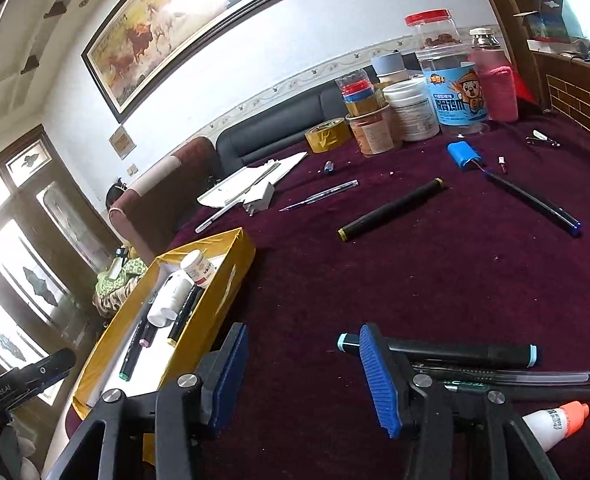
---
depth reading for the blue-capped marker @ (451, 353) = 13.4 cm
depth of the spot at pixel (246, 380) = 20.8 cm
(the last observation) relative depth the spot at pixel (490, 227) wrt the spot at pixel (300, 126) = -126.6 cm
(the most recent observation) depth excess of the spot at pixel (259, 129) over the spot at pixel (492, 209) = 134.3 cm
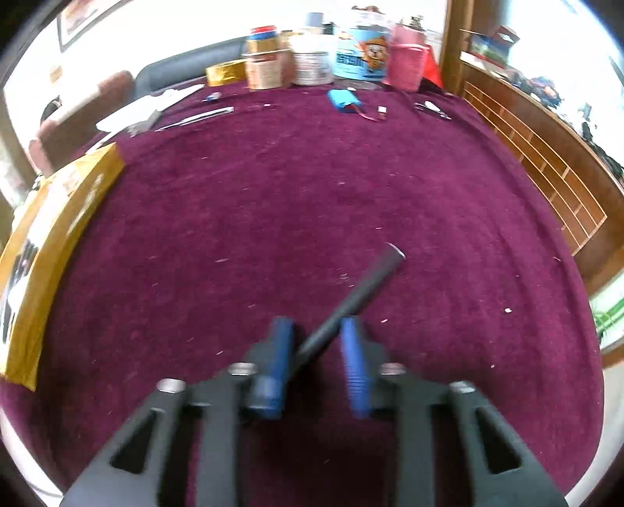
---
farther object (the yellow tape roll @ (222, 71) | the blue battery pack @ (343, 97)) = the yellow tape roll
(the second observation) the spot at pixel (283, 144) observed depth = 22.9 cm
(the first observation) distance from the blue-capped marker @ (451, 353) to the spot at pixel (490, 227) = 14.5 cm
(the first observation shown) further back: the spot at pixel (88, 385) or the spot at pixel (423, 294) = the spot at pixel (88, 385)
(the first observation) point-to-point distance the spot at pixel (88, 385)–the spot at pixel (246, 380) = 29.1 cm
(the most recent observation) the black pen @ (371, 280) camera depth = 14.0 cm
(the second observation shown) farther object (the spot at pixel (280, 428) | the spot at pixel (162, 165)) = the spot at pixel (162, 165)
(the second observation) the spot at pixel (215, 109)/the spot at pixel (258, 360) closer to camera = the spot at pixel (258, 360)
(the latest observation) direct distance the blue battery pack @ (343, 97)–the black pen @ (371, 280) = 28.2 cm
